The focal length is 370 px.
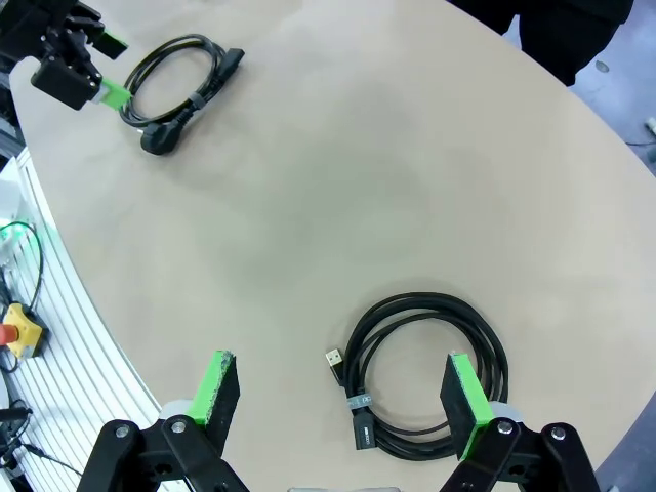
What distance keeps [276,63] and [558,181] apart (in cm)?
35.7

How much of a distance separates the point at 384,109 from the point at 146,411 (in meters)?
0.55

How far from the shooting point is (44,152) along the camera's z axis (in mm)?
450

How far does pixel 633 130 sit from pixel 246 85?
1.71m

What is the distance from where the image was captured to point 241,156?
1.284ft

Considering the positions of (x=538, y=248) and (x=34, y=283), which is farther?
(x=34, y=283)

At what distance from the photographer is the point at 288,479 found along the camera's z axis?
0.32 m

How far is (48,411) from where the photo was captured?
1.699ft

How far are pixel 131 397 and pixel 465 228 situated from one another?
53.9cm

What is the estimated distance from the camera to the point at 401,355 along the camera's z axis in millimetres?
330

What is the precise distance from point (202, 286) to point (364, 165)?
208 millimetres

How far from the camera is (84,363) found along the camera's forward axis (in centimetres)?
52.5

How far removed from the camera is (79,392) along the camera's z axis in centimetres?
51.6

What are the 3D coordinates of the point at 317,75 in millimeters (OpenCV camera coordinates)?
(-14, -210, 401)

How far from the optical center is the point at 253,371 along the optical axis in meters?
0.34

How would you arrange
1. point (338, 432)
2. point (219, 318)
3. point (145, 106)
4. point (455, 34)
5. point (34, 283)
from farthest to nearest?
point (34, 283), point (145, 106), point (455, 34), point (219, 318), point (338, 432)

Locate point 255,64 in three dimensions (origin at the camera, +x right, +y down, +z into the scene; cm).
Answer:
(-9.2, -23.9, 41.7)

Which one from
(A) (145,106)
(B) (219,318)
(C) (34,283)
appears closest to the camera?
(B) (219,318)

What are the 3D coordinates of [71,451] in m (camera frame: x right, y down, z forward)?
(-0.481, 0.368, 0.496)

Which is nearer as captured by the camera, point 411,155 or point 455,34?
point 411,155

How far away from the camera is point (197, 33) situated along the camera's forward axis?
44.6cm

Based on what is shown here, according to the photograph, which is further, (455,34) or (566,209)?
(455,34)

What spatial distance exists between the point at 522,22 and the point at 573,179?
1.389 feet
